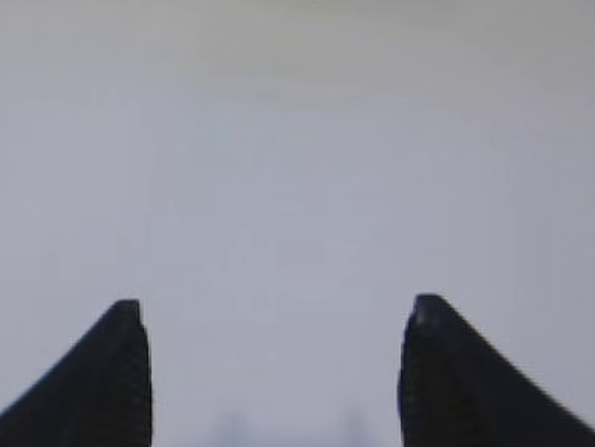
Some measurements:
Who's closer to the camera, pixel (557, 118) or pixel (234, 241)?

Pixel (234, 241)

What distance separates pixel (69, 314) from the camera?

359 mm

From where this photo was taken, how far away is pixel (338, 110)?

443 mm

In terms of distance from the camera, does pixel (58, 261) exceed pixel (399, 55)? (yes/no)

No

